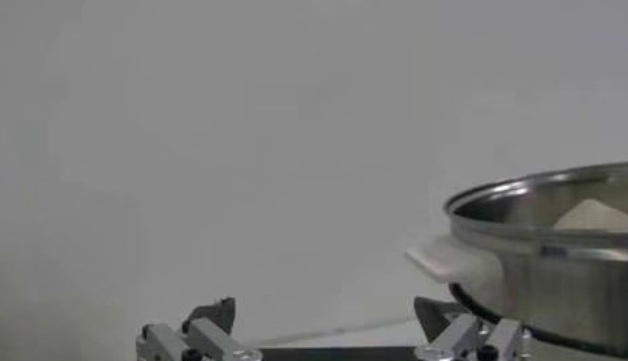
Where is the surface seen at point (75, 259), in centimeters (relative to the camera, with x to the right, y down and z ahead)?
(-35.3, 11.7, 64.1)

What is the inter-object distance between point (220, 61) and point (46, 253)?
37.7 centimetres

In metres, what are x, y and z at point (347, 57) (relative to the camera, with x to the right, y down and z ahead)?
(0.047, -0.171, 0.636)

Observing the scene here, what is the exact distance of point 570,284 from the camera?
0.255 metres

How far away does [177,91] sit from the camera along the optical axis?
0.624m

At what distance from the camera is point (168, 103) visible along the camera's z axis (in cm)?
62.5

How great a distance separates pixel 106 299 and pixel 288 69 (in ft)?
1.415

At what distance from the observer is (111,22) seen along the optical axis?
609 mm

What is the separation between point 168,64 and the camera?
619 millimetres

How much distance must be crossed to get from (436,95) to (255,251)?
1.137 feet

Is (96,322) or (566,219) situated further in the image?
(96,322)

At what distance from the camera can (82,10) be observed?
0.605m

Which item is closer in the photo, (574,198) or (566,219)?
(566,219)

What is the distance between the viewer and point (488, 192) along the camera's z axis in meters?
0.455

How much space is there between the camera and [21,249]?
0.634 metres

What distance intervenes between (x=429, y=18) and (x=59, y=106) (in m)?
0.533

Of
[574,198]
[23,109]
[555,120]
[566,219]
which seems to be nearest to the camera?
[566,219]

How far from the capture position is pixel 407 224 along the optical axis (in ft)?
2.195

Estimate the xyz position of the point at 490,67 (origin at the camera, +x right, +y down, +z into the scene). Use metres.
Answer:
(0.253, -0.162, 0.652)

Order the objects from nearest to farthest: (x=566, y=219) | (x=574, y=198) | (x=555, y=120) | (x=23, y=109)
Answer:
1. (x=566, y=219)
2. (x=574, y=198)
3. (x=23, y=109)
4. (x=555, y=120)

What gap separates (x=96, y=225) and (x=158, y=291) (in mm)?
130

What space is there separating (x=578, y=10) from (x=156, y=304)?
75.0 centimetres

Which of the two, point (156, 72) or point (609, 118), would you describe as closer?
point (156, 72)
